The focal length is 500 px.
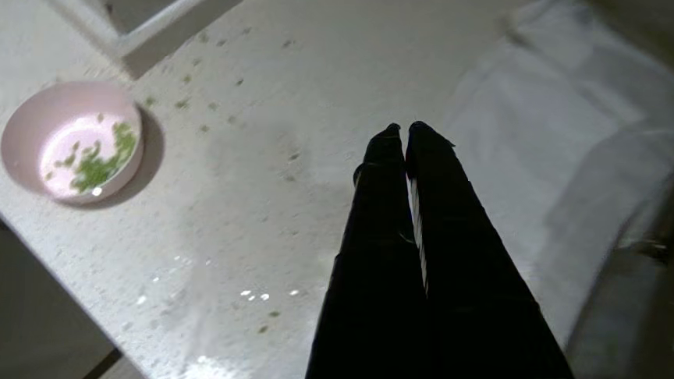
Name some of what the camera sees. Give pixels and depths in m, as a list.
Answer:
- cooker (649, 318): 0.325 m
- bowl (73, 141): 0.513 m

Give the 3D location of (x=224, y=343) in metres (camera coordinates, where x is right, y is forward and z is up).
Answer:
(-0.097, 0.451, -0.133)

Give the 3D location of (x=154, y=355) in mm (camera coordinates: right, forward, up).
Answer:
(-153, 446, -140)

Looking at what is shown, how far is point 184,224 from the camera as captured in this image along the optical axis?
488 mm

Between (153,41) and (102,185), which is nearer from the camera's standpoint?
(102,185)

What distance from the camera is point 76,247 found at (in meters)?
0.477

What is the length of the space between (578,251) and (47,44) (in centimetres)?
58.7

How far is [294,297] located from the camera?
46.5 cm

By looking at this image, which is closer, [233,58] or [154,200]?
[154,200]

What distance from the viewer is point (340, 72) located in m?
0.552

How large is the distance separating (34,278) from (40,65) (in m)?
0.322

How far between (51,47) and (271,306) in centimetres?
36.5

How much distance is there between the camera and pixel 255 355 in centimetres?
44.8

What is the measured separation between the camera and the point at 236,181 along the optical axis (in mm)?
505

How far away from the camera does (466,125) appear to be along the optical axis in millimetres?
525

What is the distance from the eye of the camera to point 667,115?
0.510m

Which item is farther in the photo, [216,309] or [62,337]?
[62,337]

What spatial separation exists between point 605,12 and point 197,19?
0.457 metres
